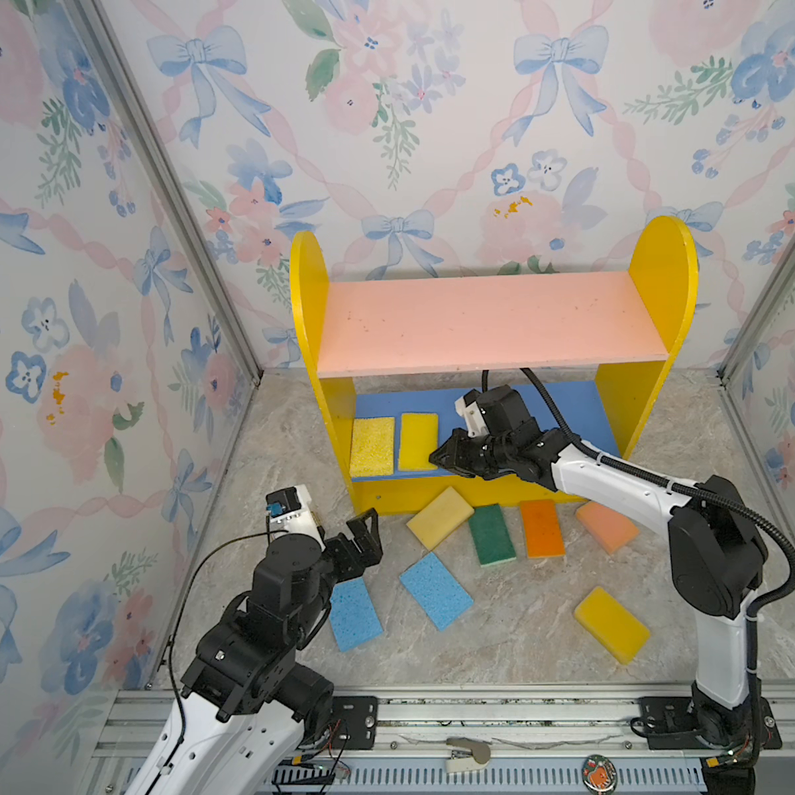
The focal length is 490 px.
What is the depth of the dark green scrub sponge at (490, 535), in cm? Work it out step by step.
Actual size ≈ 12.0 cm
Endpoints: (481, 505), (499, 565)
Size in the image = √((499 − 481)² + (565 − 505)²) = 63 px
Depth = focal length × actual size / size in the image = 490 × 12.0 / 63 = 93.3 cm
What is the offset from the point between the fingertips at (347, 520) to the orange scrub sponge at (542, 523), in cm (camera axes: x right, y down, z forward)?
32.6, 5.0, 22.9
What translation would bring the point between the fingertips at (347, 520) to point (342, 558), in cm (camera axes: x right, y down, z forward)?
1.8, 2.9, -10.1
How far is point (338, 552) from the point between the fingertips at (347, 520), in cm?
10.7
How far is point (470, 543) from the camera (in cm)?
94.0
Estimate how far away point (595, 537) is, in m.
0.946
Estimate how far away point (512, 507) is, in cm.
99.5
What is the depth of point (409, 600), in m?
0.877
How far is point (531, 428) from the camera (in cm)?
73.0
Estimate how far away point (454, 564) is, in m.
0.922
